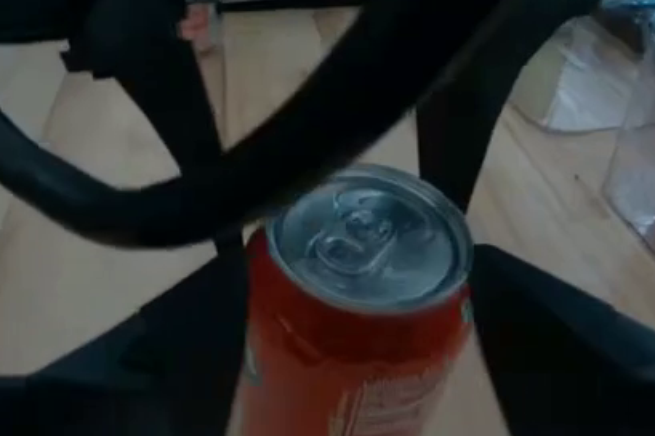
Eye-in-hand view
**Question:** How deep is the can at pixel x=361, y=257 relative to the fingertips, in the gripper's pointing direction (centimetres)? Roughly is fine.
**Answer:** 2 centimetres

